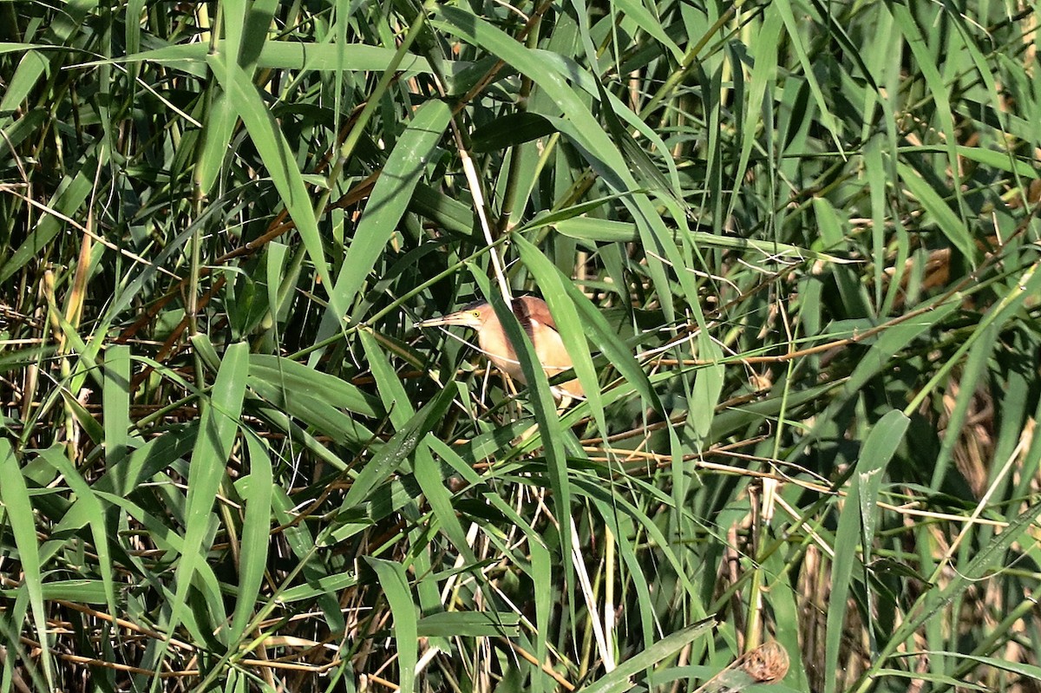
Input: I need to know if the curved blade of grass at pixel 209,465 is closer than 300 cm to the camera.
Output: yep
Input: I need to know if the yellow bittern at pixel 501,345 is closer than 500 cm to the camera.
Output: yep
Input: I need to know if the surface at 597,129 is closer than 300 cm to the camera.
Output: yep
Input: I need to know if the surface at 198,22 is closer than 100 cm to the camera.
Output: nope
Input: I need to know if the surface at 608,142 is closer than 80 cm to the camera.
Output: nope
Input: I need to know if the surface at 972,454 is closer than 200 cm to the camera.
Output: nope
